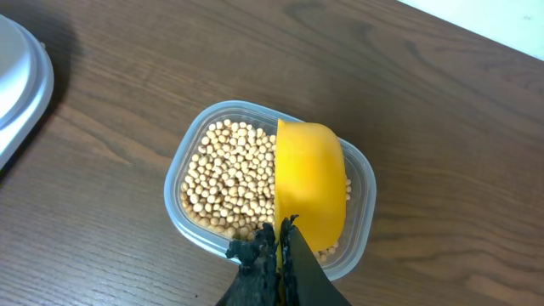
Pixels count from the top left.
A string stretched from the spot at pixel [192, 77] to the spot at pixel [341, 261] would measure twenty-four centimetres.
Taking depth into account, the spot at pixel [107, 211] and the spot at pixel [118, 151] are six centimetres apart.
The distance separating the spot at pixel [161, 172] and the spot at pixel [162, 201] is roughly three centimetres.
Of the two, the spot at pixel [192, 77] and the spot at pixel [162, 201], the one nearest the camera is the spot at pixel [162, 201].
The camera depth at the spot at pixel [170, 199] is twenty centimetres.
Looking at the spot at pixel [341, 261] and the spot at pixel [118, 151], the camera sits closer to the spot at pixel [341, 261].
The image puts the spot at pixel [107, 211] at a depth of twenty-five centimetres.
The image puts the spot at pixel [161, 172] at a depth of twenty-seven centimetres.
